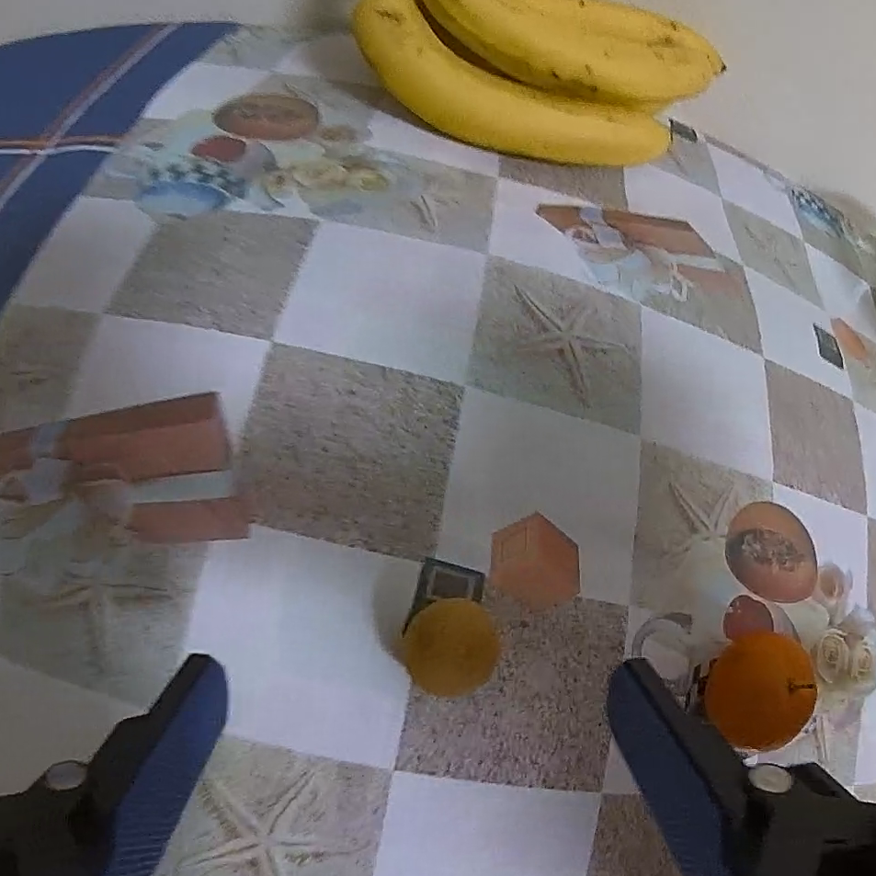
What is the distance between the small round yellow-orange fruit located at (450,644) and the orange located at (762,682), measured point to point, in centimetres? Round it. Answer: 10 centimetres
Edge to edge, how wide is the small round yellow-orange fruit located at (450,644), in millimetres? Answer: 26 millimetres
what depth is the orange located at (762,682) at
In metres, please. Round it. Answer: 0.14 metres
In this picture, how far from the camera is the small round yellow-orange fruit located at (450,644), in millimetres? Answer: 141 millimetres
